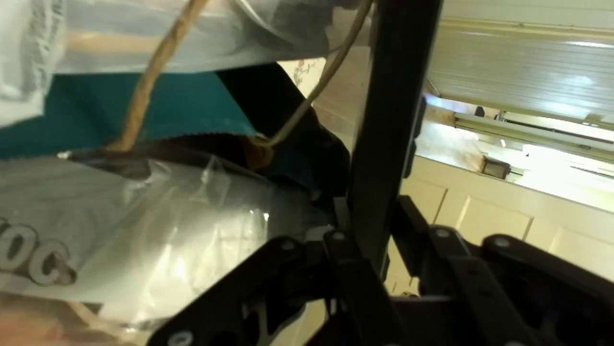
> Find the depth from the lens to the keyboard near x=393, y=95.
About 138 mm.
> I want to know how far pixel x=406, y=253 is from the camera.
About 144 mm.
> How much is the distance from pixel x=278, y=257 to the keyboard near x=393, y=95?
About 76 mm.
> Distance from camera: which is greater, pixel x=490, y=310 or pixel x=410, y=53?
Pixel x=410, y=53.
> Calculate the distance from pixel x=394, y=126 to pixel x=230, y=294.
About 89 mm.
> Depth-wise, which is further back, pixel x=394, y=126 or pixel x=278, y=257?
Pixel x=394, y=126.
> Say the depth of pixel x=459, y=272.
About 97 mm.
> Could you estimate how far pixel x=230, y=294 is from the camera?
About 95 mm.
